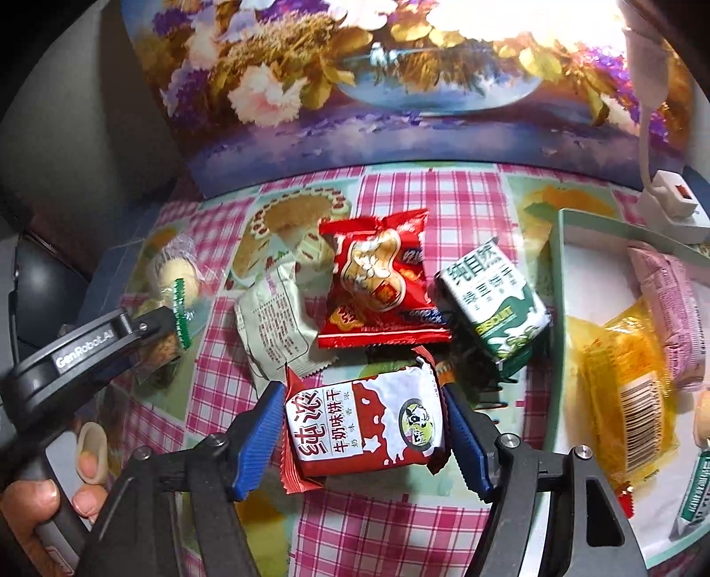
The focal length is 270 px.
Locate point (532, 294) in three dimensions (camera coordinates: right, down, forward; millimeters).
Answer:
(92, -9, 124)

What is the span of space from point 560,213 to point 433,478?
6.94 inches

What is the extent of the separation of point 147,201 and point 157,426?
50.4 cm

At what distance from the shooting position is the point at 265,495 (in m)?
0.146

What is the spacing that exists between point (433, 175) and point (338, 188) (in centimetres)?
8.7

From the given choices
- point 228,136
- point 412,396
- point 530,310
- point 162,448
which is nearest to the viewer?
point 412,396

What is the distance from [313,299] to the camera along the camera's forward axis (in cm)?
19.2

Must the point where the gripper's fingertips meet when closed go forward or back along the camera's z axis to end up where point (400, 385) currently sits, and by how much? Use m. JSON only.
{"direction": "back", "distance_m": 0.029}

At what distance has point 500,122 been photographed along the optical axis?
0.164 metres

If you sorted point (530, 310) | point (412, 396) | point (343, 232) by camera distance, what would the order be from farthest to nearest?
point (343, 232), point (530, 310), point (412, 396)

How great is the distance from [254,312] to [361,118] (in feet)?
0.614

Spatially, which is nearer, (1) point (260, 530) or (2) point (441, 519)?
(2) point (441, 519)

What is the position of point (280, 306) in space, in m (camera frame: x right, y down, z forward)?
(-0.053, -0.004, 0.177)

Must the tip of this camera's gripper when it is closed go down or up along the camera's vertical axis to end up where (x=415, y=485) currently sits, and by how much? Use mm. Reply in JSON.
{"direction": "down", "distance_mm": 61}

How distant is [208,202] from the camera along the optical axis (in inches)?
12.00

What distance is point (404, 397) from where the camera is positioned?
0.098m

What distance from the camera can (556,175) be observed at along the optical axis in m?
0.175

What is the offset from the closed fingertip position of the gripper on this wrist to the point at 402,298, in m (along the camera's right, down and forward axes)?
(0.021, -0.044, 0.014)

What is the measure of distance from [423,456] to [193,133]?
37.0 centimetres

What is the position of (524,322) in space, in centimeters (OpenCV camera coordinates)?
(8.4, 0.5, 12.1)

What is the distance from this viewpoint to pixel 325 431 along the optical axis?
9.8cm

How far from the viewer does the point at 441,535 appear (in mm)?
111

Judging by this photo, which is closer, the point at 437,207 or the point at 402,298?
the point at 402,298

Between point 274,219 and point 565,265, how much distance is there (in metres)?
0.248

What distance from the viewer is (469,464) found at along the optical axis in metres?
0.073

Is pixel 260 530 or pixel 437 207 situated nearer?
pixel 260 530

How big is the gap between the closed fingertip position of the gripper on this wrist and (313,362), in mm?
50
